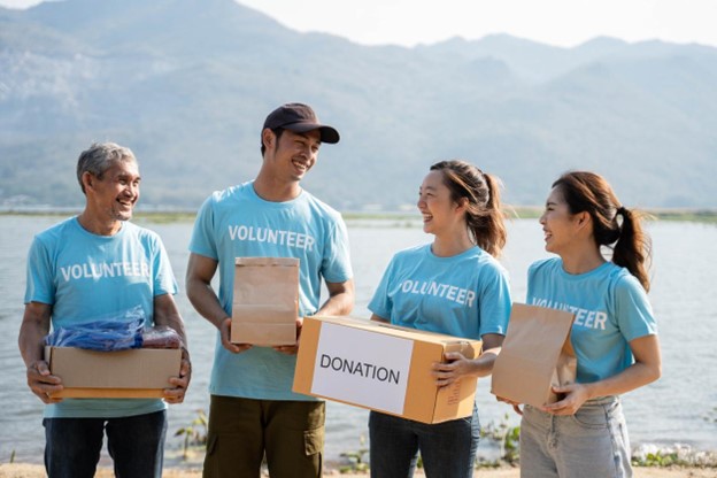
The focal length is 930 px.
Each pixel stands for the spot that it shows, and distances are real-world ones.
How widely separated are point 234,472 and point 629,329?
1.77 meters

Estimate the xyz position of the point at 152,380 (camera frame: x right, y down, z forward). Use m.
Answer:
(-0.83, 0.57, 3.71)

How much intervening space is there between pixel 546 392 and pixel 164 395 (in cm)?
150

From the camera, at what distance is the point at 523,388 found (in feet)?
11.5

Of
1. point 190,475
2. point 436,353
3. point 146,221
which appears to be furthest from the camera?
point 146,221

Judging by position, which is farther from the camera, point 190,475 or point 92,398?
point 190,475

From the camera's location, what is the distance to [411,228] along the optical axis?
249 ft

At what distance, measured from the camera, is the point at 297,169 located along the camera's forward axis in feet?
13.6

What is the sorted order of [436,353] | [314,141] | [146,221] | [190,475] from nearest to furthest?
[436,353] → [314,141] → [190,475] → [146,221]

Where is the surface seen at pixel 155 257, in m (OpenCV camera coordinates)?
(-0.90, 0.08, 4.11)

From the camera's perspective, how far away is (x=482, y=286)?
12.8ft

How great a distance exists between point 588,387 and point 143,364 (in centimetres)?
175

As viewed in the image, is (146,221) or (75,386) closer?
(75,386)

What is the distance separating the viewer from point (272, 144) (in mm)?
4164

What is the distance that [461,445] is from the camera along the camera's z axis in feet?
12.4

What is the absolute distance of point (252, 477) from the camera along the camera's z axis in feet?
13.3

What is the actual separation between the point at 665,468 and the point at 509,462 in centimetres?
148

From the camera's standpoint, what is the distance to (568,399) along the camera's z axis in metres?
3.44

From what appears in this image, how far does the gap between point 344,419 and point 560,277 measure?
27.7ft

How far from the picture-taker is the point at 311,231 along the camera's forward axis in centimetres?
415

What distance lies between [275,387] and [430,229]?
964 mm

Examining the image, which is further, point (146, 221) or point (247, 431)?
point (146, 221)

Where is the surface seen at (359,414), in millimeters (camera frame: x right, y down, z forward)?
(8, 2341, 12375)
